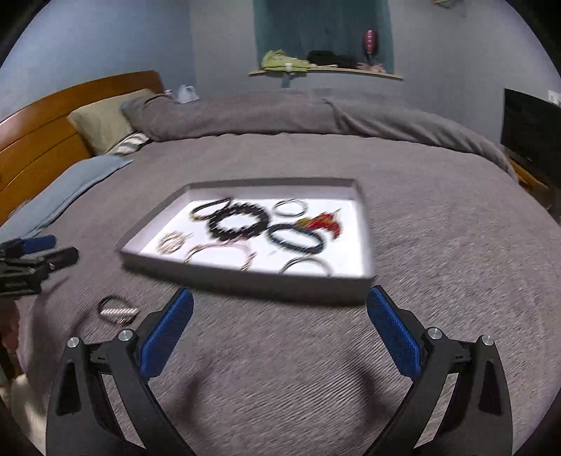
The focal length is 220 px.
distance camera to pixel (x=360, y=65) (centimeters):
182.9
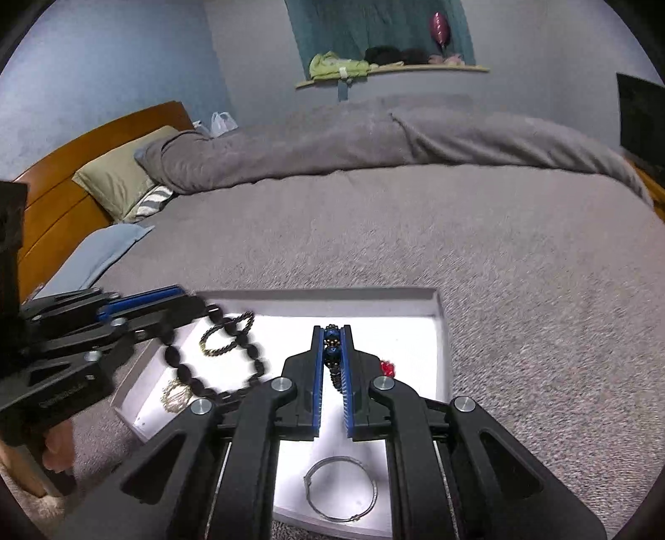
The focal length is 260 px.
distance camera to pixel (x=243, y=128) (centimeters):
116.6
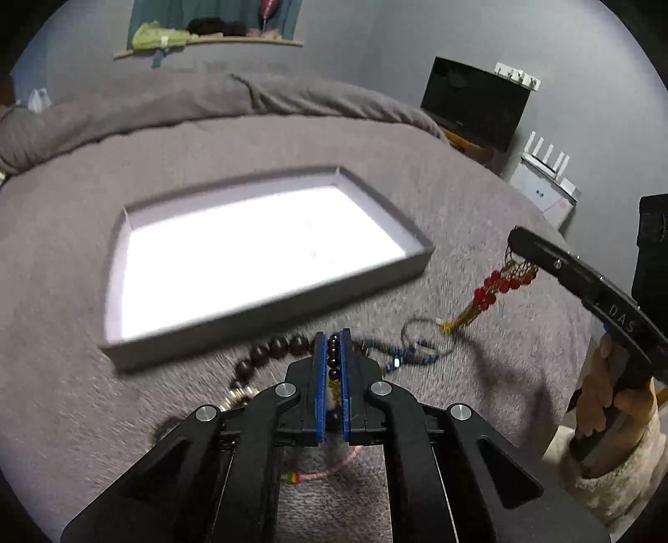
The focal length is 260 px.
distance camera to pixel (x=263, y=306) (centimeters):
16.0
